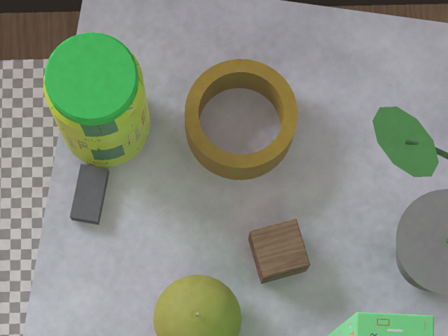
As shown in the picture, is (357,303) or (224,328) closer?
(224,328)

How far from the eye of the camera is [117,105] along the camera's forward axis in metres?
0.891

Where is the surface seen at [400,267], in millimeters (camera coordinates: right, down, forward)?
(153, 86, 979)

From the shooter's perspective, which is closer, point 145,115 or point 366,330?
point 366,330

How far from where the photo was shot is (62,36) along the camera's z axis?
1.735m

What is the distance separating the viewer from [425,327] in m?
0.720

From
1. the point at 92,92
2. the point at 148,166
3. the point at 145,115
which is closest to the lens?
the point at 92,92

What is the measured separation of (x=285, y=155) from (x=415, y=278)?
17.8 cm

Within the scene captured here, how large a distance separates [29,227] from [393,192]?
333 mm

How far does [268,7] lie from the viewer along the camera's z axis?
1071 millimetres

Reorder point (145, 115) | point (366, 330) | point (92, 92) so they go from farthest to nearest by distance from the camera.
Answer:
point (145, 115)
point (92, 92)
point (366, 330)

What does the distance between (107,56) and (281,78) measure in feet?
0.587

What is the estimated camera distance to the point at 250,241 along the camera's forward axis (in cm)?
99.6

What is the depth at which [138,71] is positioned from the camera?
91.6 centimetres

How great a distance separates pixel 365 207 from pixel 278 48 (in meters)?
0.171

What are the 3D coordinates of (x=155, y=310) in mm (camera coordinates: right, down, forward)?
(-58, 121, 957)

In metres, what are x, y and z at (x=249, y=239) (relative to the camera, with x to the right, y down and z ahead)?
(0.023, 0.064, 1.004)

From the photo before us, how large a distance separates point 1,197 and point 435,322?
40.7 centimetres

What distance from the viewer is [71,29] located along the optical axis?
5.702 feet

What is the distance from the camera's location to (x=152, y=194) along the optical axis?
102.7 centimetres

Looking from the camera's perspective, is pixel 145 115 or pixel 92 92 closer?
pixel 92 92

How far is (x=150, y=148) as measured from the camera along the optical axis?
1037 millimetres

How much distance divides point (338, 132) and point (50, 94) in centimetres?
28.8
